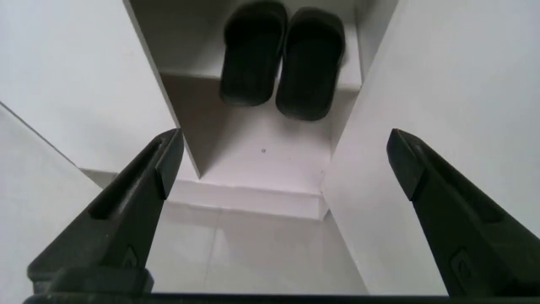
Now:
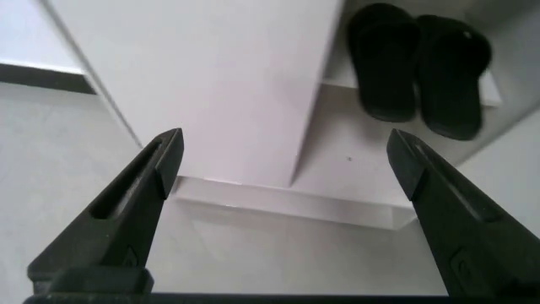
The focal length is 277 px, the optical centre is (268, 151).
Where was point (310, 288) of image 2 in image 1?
[231, 279]
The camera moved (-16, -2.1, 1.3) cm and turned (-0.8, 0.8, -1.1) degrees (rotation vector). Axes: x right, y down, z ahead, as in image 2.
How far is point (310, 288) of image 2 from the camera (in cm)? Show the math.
Same point in image 1: (231, 279)
Lens distortion: small
Without the rotation = (231, 279) rotated by (0.8, -0.8, 1.1) degrees = (225, 274)
Disparity in x = 225 - 310 = -85 px
Pixels from centre = 225 - 268 = -43 px
Depth = (focal length * move right - pixels from centre * move ahead) / disparity = (277 * (-16) - (-43) * 1.3) / (-85) = (-4432 - (-55.9)) / (-85) = -4376.1 / (-85) = 51.5 cm
